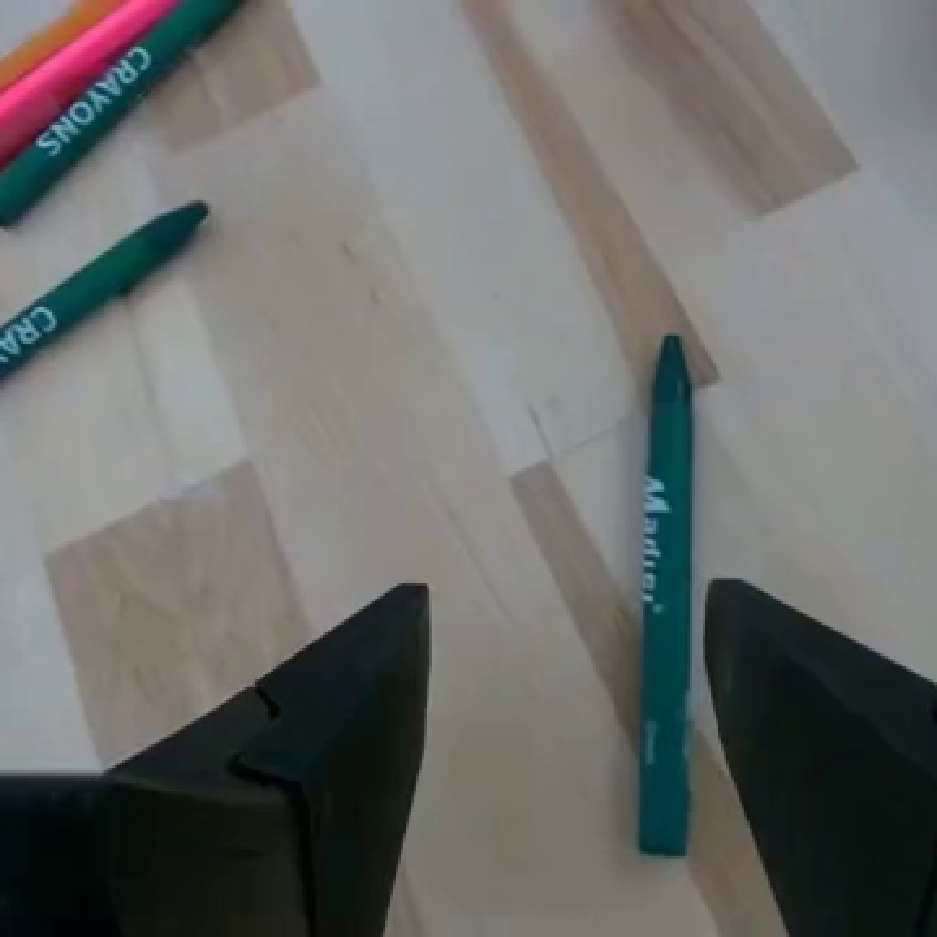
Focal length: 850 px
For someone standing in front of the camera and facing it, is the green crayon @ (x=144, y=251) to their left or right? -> right
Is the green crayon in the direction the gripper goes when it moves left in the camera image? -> yes
